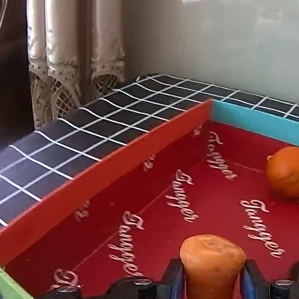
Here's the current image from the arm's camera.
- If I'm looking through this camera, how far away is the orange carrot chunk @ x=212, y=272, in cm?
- Around 11.8 centimetres.
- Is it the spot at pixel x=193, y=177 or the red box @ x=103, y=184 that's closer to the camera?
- The red box @ x=103, y=184, it seems.
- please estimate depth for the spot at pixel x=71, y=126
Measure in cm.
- I'd say 40.4 centimetres.
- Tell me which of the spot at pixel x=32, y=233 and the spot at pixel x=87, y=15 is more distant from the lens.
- It would be the spot at pixel x=87, y=15.
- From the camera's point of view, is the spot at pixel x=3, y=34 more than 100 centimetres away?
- No
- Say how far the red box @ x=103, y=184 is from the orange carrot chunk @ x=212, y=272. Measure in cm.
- Estimated: 11.3 centimetres.
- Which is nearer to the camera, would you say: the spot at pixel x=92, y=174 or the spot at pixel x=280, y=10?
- Should be the spot at pixel x=92, y=174.
